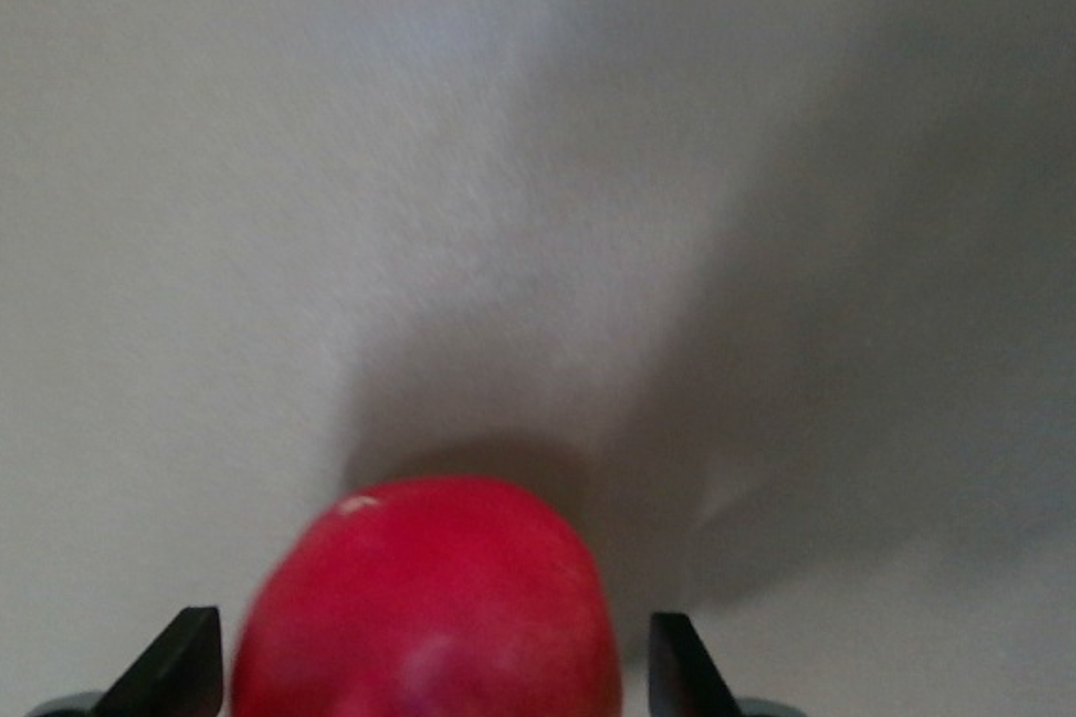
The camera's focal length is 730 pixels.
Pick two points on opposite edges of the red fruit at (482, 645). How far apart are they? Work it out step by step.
True size ≈ 6.6 cm
Opposite edges: (242, 645), (614, 645)
Apparent size = 614 - 242 = 372 px
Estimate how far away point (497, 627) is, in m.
0.118
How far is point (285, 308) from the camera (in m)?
0.174
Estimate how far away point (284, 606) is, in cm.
12.6
